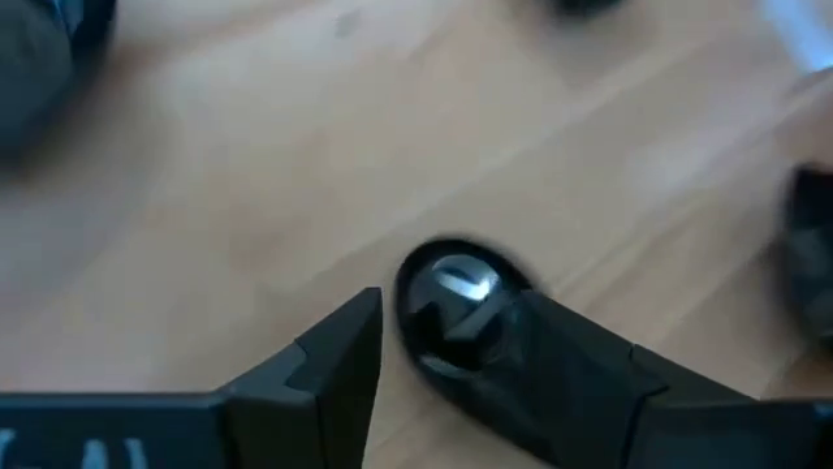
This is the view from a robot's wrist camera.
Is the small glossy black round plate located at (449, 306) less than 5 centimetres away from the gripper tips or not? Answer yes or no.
yes
